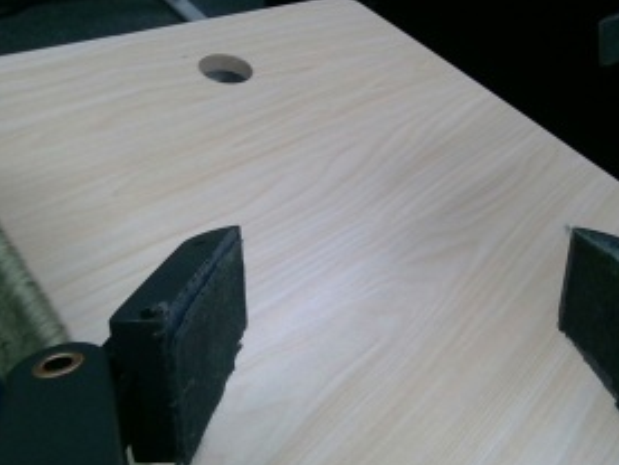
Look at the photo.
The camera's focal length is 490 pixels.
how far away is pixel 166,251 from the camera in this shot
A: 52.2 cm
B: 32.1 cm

B

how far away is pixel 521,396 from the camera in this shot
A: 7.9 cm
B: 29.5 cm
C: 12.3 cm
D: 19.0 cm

B

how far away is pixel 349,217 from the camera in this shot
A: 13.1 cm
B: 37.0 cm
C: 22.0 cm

B

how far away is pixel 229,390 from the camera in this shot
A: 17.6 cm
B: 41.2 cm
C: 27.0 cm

C

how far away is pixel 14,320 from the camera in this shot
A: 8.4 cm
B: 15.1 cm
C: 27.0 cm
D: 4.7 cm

C

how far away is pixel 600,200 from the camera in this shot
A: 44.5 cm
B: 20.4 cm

A

